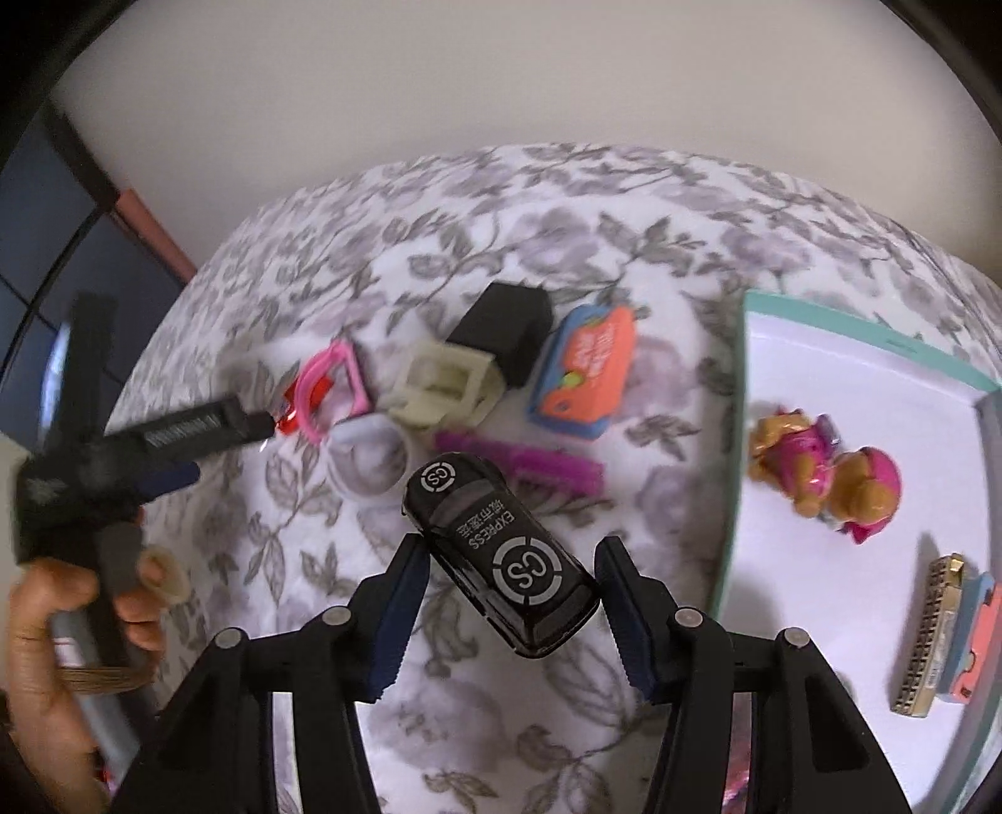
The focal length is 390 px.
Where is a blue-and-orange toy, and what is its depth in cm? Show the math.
Position in the image: (582, 377)
Opposite edges: (547, 354), (625, 380)
Span in pixels = √((625 − 547)² + (380 − 354)²) = 82 px
Actual span ≈ 4.0 cm
Distance from the camera = focal length × actual span ÷ span in pixels = 390 × 4.0 ÷ 82 = 19.0 cm
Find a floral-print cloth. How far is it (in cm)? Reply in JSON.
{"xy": [381, 255], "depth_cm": 30.1}
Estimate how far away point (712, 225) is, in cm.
22.3
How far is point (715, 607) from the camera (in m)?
0.12
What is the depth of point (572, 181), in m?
0.28
